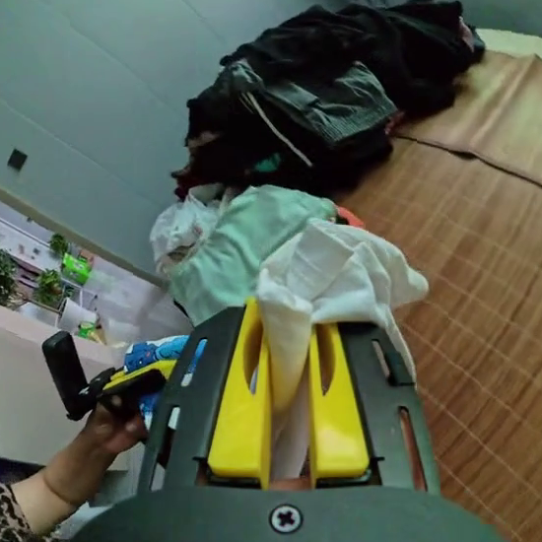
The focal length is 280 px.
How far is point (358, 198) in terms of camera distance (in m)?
0.693

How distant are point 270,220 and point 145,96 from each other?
5.143 feet

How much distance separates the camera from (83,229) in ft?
5.383

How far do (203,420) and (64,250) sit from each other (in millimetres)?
5091

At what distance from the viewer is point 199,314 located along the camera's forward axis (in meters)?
0.640

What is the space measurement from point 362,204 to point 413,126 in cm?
31.9

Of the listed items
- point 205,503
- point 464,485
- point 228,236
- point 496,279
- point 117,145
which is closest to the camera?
point 205,503

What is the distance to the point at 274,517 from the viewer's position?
39mm

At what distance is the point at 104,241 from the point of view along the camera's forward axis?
1763 millimetres

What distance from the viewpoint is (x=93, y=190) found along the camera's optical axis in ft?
5.203

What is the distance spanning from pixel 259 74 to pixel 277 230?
1.965ft

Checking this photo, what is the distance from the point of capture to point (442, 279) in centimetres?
46.9

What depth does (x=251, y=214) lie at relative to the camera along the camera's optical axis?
25.79 inches

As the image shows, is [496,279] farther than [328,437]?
Yes

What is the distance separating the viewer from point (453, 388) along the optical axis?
1.201ft

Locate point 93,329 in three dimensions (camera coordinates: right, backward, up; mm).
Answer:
(-1839, -2463, -535)

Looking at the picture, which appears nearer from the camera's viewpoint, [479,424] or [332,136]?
[479,424]

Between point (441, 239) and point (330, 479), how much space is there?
58.0 centimetres

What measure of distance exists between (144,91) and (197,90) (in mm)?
348

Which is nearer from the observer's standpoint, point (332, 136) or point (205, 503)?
point (205, 503)

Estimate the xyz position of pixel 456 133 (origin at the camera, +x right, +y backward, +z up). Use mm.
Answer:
(486, -596, 392)

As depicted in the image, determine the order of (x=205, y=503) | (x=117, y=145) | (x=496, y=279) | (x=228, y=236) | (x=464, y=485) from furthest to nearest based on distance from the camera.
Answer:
(x=117, y=145), (x=228, y=236), (x=496, y=279), (x=464, y=485), (x=205, y=503)

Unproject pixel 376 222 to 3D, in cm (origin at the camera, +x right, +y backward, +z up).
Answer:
(25.0, -62.5, 12.2)
